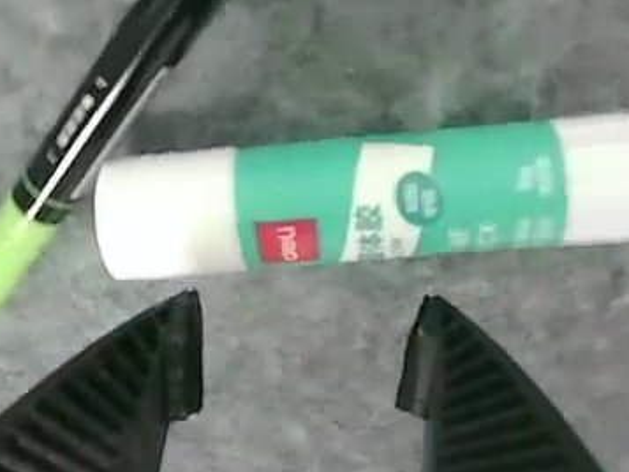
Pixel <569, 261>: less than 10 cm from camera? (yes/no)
no
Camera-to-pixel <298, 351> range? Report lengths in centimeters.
Pixel <298, 351> sits about 15.2 cm away.
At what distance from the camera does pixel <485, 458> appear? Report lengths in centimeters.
I'd estimate 9.6 cm.
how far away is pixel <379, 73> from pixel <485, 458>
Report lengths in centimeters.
About 6.0 cm, straight-line.
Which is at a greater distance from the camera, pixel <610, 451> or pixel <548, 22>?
The more distant is pixel <610, 451>.
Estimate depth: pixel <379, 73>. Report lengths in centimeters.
Somewhere near 12.5 cm.
